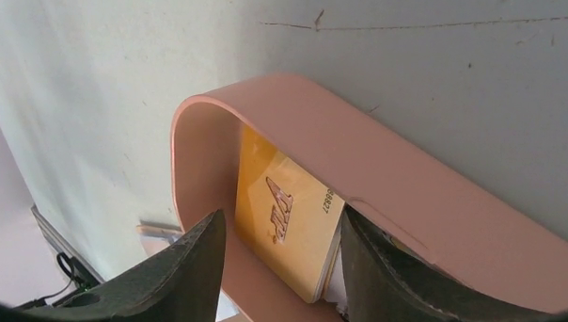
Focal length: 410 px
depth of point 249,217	18.7cm
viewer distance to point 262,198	17.5cm
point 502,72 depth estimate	10.8cm
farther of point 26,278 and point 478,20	Point 26,278
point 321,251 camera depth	16.3cm
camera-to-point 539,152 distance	11.0cm
